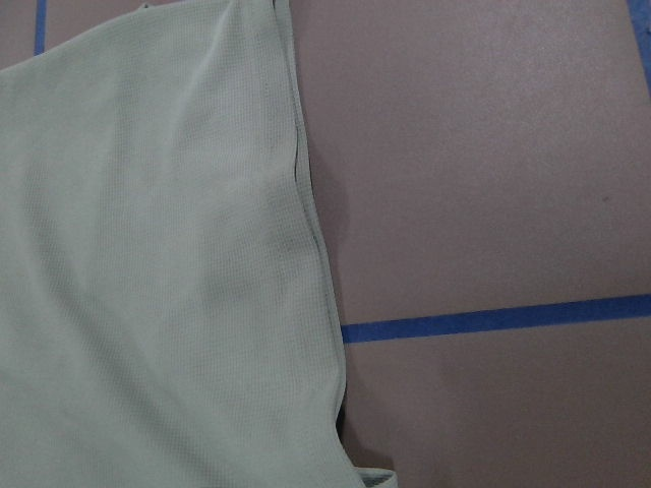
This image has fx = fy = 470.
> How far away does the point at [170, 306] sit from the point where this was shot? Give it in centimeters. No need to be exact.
29 cm
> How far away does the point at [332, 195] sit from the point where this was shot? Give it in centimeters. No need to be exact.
27 cm
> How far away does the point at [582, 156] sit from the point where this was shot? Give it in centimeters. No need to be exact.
23 cm
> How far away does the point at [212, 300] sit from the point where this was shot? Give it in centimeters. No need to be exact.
28 cm
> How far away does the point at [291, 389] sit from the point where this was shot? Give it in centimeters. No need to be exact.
25 cm
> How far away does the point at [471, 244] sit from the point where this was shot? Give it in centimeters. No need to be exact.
24 cm
